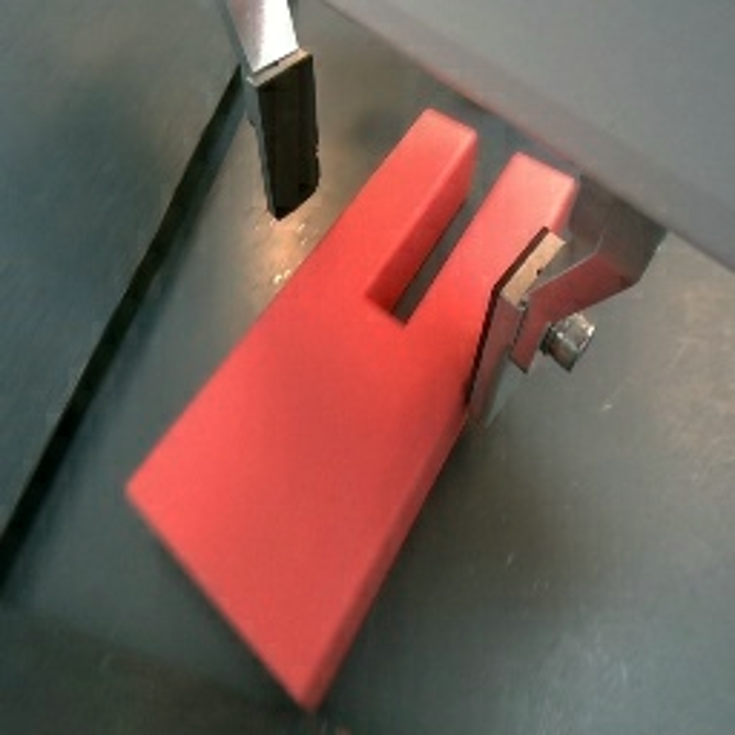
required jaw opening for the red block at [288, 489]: 0.07 metres
